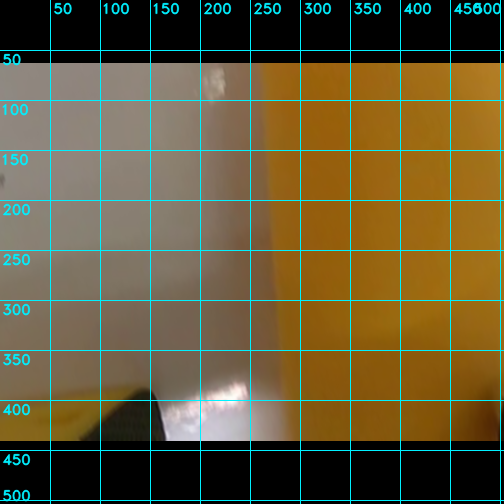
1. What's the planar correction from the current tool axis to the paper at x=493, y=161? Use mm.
25 mm right, 34 mm up
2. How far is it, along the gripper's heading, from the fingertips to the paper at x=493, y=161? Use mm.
15 mm
